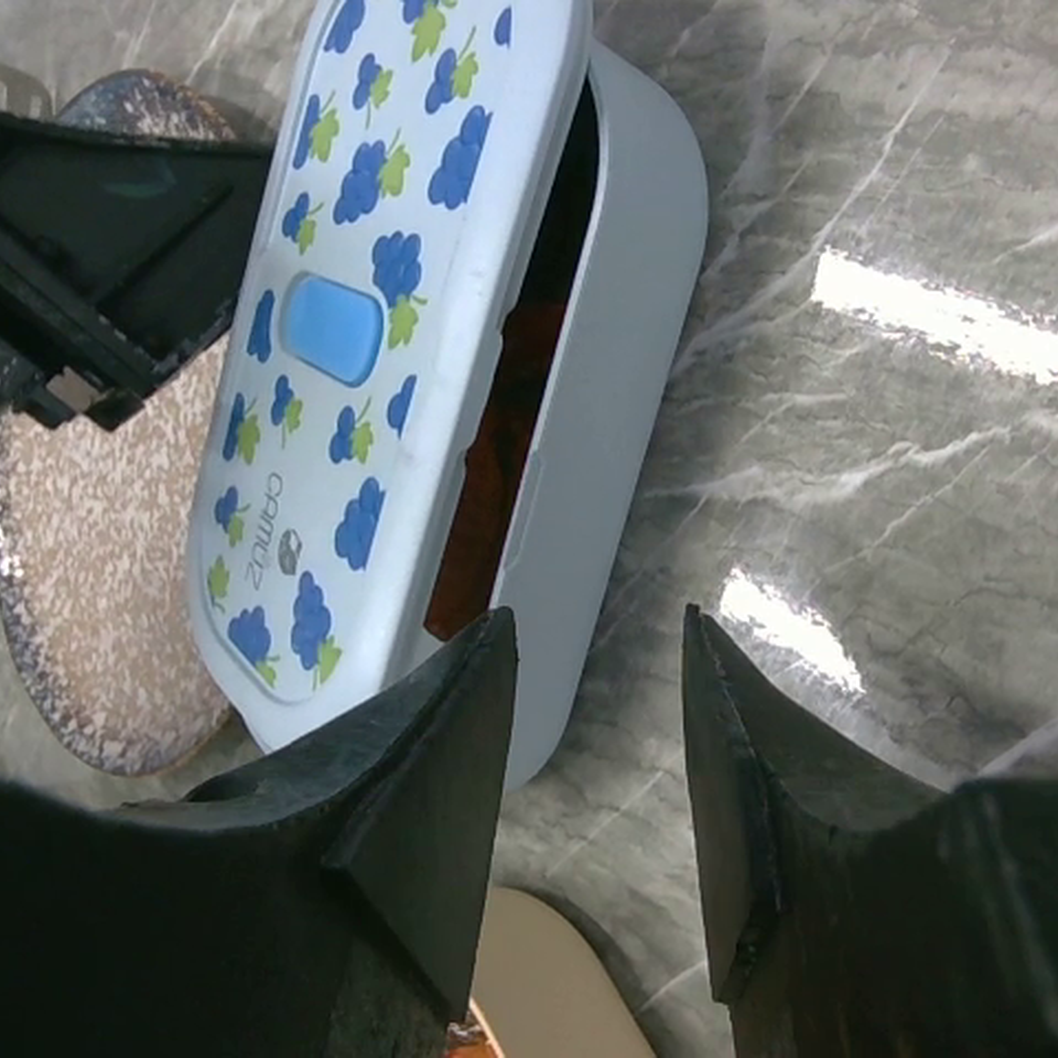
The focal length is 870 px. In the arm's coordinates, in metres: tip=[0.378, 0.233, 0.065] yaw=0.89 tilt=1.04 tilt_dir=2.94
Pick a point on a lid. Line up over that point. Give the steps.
Lid: at (428, 111)
Spot straight below the gripper: (750, 608)
Error right in the image ≈ -0.041 m
Error up in the image ≈ 0.101 m
Image right, in the arm's axes = (cos(yaw), sin(yaw)) = (cos(0.89), sin(0.89)) = (0.629, 0.777)
Image up, in the arm's axes = (-sin(yaw), cos(yaw)) = (-0.777, 0.629)
Move = error right × image right + error up × image up = -0.041 × (0.629, 0.777) + 0.101 × (-0.777, 0.629) = (-0.104, 0.032) m
New position = tip + move = (0.378, 0.233) + (-0.104, 0.032) = (0.274, 0.265) m
Length of the move = √((-0.104)² + 0.032²) = 0.109 m
Lined up already (within 0.02 m)? 0.109 ≥ 0.02, so no
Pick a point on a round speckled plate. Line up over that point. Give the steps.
Round speckled plate: at (87, 505)
Spot straight below the gripper: (750, 608)
Error right in the image ≈ -0.325 m
Error up in the image ≈ 0.025 m
Image right, in the arm's axes = (cos(yaw), sin(yaw)) = (cos(0.89), sin(0.89)) = (0.629, 0.777)
Image up, in the arm's axes = (-sin(yaw), cos(yaw)) = (-0.777, 0.629)
Move = error right × image right + error up × image up = -0.325 × (0.629, 0.777) + 0.025 × (-0.777, 0.629) = (-0.224, -0.237) m
New position = tip + move = (0.378, 0.233) + (-0.224, -0.237) = (0.154, -0.004) m
Length of the move = √((-0.224)² + (-0.237)²) = 0.326 m
Lined up already (within 0.02 m)? 0.326 ≥ 0.02, so no
